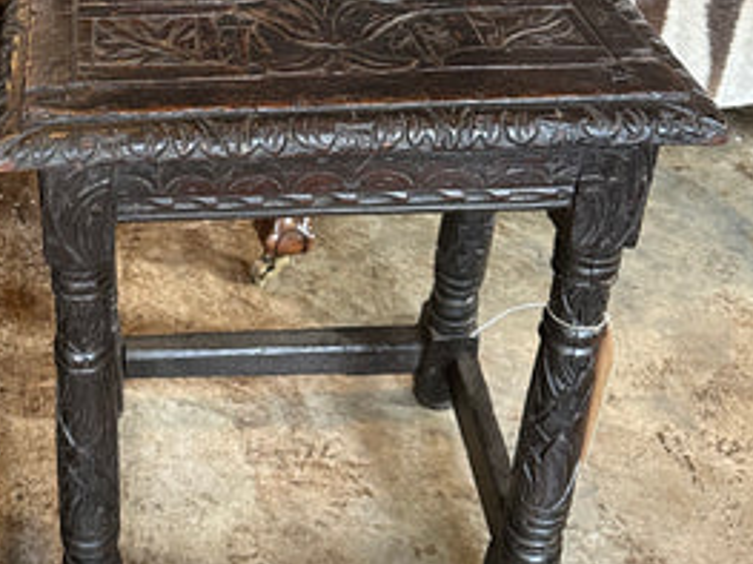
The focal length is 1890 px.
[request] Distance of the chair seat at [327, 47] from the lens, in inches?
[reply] Roughly 51.7 inches
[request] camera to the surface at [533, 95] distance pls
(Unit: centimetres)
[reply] Roughly 125.8 centimetres
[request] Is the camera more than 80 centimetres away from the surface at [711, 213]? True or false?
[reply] True
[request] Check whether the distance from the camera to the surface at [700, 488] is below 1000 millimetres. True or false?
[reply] False
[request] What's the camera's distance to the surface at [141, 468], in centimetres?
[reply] Roughly 172.6 centimetres
